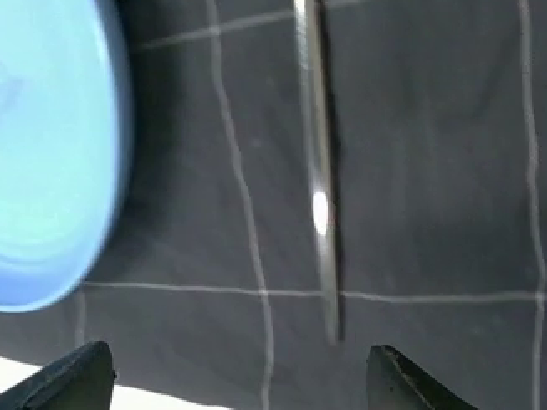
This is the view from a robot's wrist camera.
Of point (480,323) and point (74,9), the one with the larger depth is point (74,9).
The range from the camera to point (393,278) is 20.5 cm.
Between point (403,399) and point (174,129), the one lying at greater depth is point (174,129).
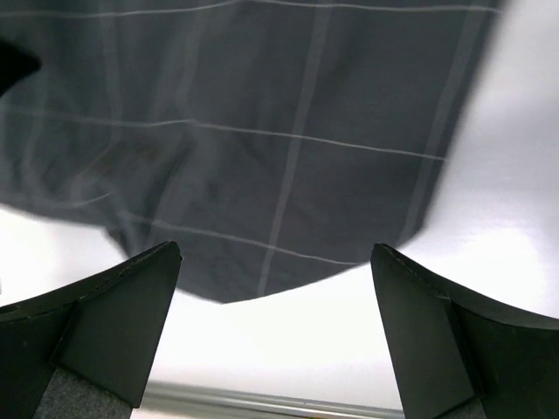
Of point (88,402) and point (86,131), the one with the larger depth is point (86,131).
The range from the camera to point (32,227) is 42.3 cm.
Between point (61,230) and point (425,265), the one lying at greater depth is point (61,230).
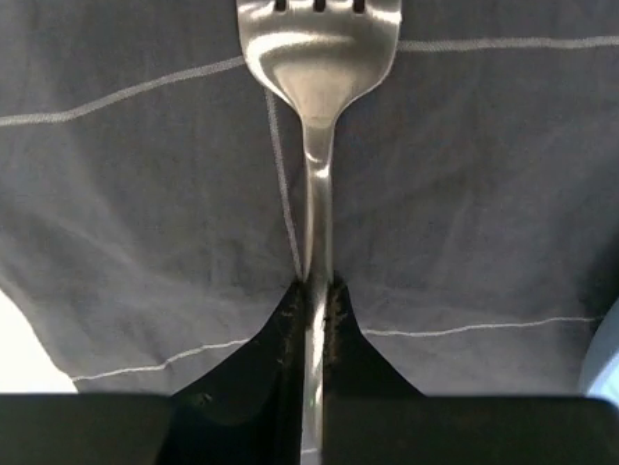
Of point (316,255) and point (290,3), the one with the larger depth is point (316,255).
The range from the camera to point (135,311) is 14.7 cm.
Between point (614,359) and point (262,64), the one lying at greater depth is point (614,359).
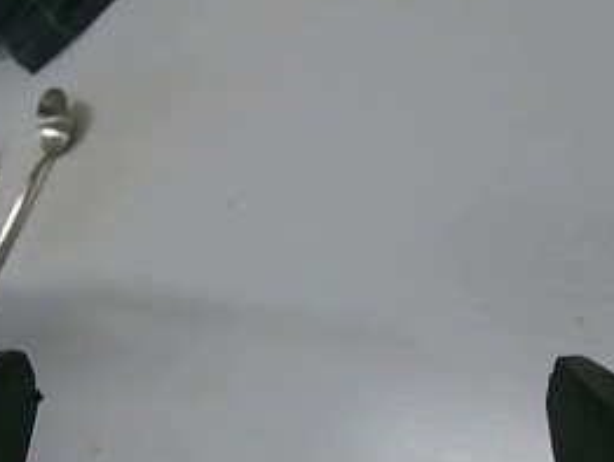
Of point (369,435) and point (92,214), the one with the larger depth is point (92,214).
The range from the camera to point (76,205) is 67.1 cm.
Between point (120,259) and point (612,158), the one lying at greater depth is point (120,259).
